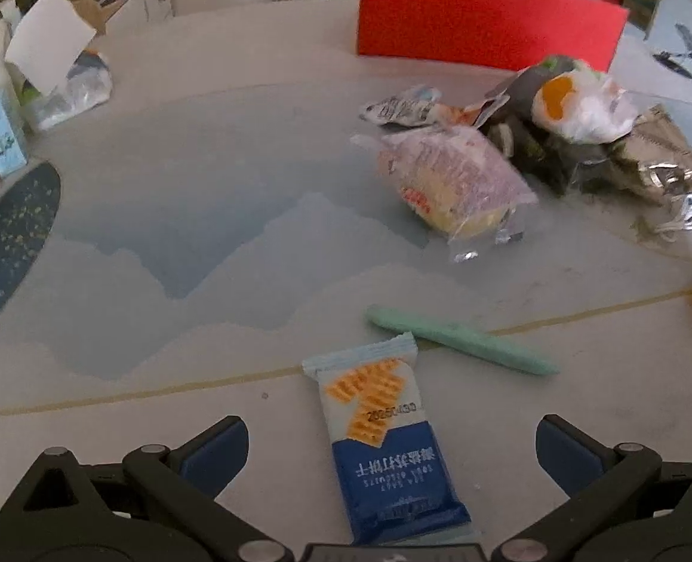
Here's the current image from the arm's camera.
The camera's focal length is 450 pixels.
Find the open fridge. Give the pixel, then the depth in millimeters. I can't find the open fridge in this picture.
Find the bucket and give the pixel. No bucket in view, so I can't say.
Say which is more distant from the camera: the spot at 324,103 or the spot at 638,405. The spot at 324,103.
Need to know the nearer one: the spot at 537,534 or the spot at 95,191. The spot at 537,534.
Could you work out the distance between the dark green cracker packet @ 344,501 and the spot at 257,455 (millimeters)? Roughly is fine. This image doesn't seem to have a dark green cracker packet in it.
